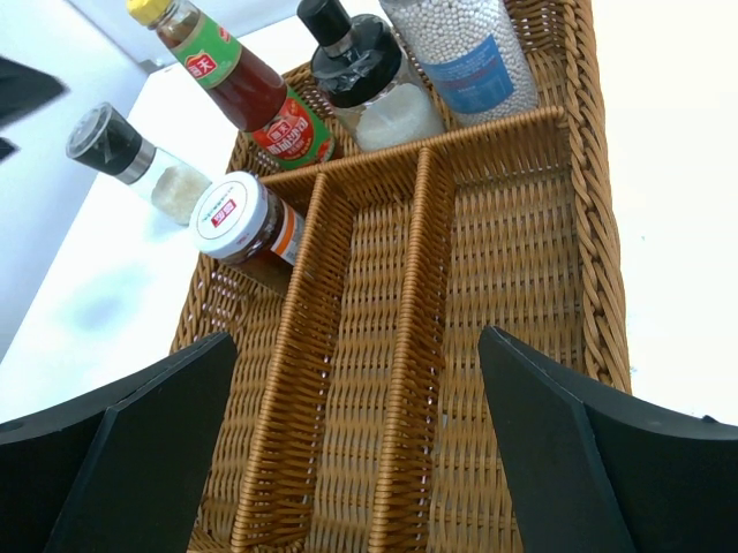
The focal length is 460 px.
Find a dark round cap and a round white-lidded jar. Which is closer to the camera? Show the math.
Dark round cap: pixel (104, 141), depth: about 40.4 cm
Round white-lidded jar: pixel (245, 227), depth: about 28.6 cm
Comparison: 28.6 < 40.4
Closer to the camera: round white-lidded jar
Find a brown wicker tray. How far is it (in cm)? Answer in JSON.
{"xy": [358, 446], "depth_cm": 28.5}
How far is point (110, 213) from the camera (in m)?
0.615
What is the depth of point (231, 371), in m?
0.145
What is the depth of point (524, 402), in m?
0.106
